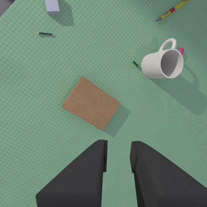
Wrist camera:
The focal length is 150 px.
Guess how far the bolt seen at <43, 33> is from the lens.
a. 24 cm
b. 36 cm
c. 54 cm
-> b
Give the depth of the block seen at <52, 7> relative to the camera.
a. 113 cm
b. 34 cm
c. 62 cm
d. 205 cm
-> b
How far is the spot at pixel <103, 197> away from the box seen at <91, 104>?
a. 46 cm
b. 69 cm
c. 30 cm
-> c
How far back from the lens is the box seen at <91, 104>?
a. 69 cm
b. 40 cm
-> b
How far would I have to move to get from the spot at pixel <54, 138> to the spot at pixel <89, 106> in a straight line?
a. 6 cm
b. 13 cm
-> b
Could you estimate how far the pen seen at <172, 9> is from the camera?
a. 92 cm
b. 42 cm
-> b
